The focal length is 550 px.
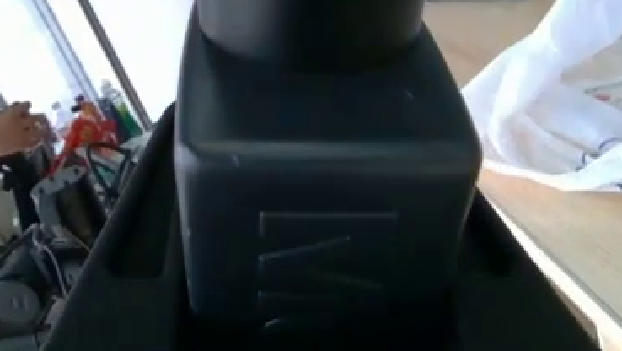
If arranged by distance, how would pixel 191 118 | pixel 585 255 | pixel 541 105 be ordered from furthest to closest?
pixel 541 105
pixel 585 255
pixel 191 118

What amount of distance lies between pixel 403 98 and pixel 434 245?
0.73 inches

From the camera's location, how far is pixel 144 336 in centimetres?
7.0

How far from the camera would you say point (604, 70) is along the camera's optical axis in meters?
0.544

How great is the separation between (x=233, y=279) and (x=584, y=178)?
38.1 cm

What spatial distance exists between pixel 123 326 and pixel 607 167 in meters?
0.389

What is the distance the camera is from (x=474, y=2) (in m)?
0.914

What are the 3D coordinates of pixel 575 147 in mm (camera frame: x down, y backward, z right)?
(-23, -462, 208)

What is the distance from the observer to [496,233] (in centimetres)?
9.4

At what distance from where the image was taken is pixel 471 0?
3.054 ft

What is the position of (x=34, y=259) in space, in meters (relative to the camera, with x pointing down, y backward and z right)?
(0.086, -0.541, -0.281)

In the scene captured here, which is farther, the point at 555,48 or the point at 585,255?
the point at 555,48

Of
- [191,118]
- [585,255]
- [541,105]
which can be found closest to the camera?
[191,118]

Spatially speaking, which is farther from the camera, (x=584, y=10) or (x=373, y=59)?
(x=584, y=10)

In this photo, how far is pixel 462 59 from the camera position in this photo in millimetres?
735

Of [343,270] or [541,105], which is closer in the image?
[343,270]

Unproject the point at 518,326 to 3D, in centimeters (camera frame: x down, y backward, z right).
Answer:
(2.0, -7.8, 2.7)

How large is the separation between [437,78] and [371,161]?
0.057 ft

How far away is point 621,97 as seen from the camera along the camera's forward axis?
0.507m

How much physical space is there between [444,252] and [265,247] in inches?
0.89

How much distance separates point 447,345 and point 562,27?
520mm

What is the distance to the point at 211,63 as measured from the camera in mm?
71

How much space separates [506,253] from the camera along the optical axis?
0.090 meters
